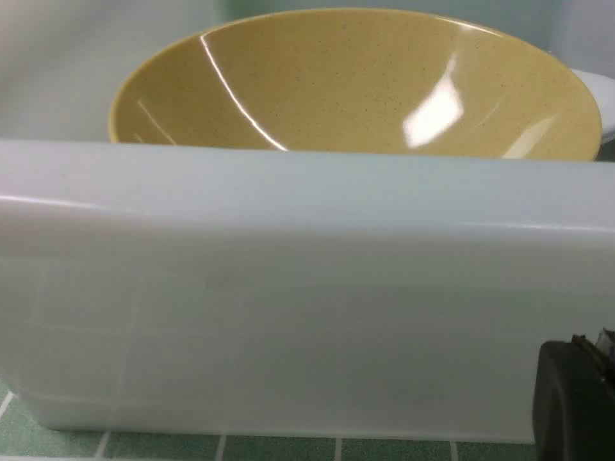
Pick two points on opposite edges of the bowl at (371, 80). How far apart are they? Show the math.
Physical size ≈ 21.8 cm
Edge pixels: (134, 72), (586, 88)
Apparent size = √((586 - 134)² + (88 - 72)²) = 452 px
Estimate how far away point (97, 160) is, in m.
0.135
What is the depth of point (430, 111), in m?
0.346
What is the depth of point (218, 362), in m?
0.193
